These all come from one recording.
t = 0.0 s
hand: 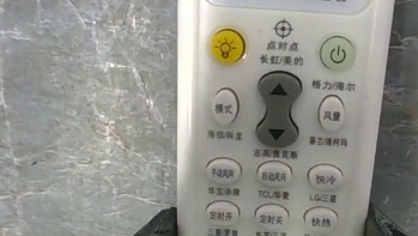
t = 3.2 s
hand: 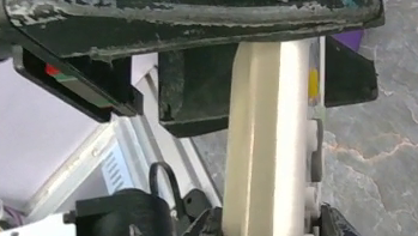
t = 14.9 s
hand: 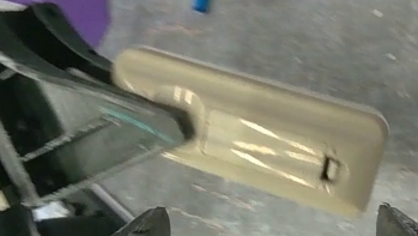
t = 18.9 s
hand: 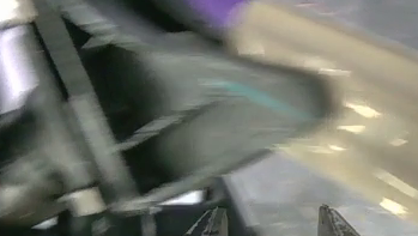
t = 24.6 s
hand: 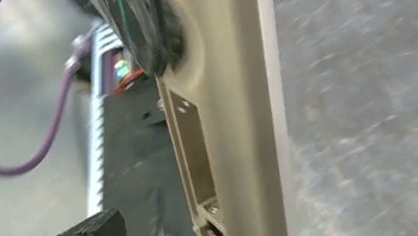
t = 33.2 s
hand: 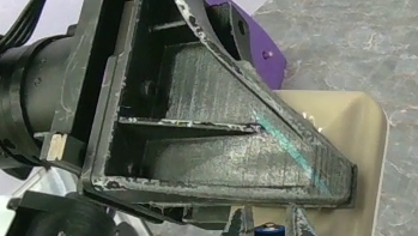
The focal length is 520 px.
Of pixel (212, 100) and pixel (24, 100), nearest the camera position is pixel (212, 100).
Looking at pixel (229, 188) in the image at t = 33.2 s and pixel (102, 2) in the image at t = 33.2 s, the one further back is pixel (102, 2) in the image at t = 33.2 s.
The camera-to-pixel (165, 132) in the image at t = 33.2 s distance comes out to 18.0 centimeters.
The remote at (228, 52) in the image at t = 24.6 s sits 12.3 centimeters from the camera.
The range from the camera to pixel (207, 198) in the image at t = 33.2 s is 16.9 centimeters.
